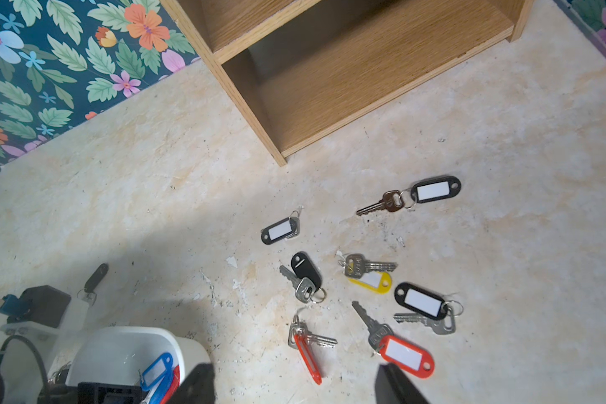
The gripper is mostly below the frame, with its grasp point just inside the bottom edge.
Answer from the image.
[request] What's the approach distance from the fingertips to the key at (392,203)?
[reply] Around 22.9 cm to go.
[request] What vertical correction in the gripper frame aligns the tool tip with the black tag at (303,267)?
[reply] Go 10.4 cm down.
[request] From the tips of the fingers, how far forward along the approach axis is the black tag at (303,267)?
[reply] The black tag at (303,267) is 20.6 cm ahead.
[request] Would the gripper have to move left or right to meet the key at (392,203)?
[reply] Easy: right.
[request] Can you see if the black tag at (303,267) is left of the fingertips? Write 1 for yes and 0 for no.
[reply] 0
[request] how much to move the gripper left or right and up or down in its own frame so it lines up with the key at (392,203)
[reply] Move the gripper 11.7 cm right and 3.8 cm down.
